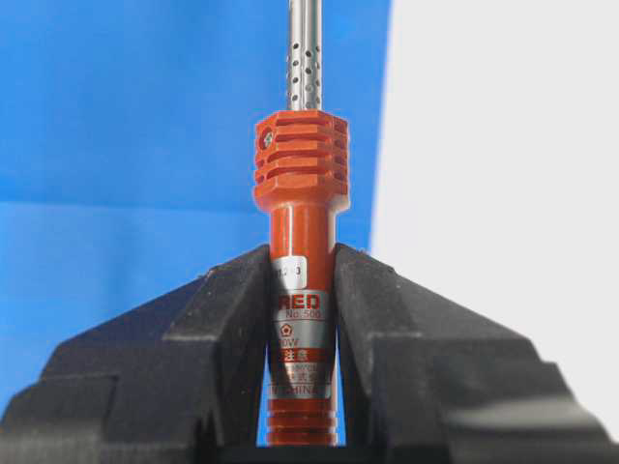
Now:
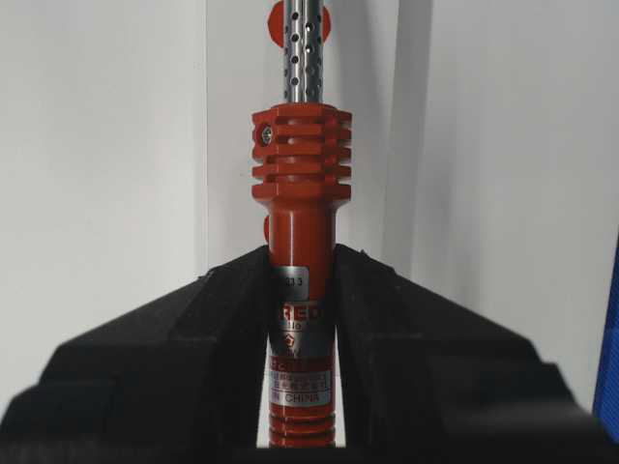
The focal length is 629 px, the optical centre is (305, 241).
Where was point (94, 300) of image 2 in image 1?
[466, 164]
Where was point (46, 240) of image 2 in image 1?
[432, 113]
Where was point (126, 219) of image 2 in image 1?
[501, 97]
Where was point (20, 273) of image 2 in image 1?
[406, 140]
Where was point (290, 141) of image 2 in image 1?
moved
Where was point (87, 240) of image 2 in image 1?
[466, 113]
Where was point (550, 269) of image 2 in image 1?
out of view
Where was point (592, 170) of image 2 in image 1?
out of view
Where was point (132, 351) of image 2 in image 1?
on the gripper
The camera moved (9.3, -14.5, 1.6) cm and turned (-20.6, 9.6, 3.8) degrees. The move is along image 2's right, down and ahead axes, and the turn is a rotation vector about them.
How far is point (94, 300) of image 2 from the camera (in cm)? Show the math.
In image 1: (466, 164)
Lens distortion: small
With the camera's turn undone = (466, 164) rotated by (20.6, -9.6, -3.8) degrees = (355, -90)
Disparity in y = -90 - 300 = -390 px
Pixels from centre = -90 - 241 = -331 px
Depth = (focal length · move down - pixels from centre · move ahead) / disparity = (629 · (-14.5) - (-331) · 1.6) / (-390) = (-9120.5 - (-529.6)) / (-390) = -8590.9 / (-390) = 22.0 cm
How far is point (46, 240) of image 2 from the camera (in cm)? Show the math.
In image 1: (432, 113)
Lens distortion: small
With the camera's turn undone = (432, 113) rotated by (20.6, -9.6, -3.8) degrees = (317, -154)
Disparity in y = -154 - 240 = -394 px
Pixels from centre = -154 - 241 = -395 px
Depth = (focal length · move down - pixels from centre · move ahead) / disparity = (629 · (-14.5) - (-395) · 1.6) / (-394) = (-9120.5 - (-632)) / (-394) = -8488.5 / (-394) = 21.5 cm
